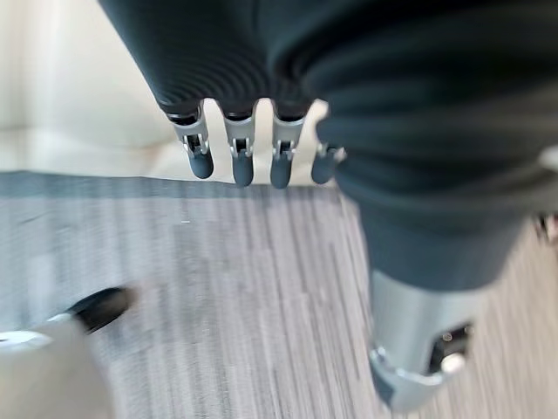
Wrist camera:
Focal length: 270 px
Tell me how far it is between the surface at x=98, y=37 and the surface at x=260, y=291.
64.1 centimeters
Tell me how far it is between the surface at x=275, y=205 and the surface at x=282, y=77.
79.7 centimeters
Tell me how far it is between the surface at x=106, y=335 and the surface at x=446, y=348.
64.9 centimeters
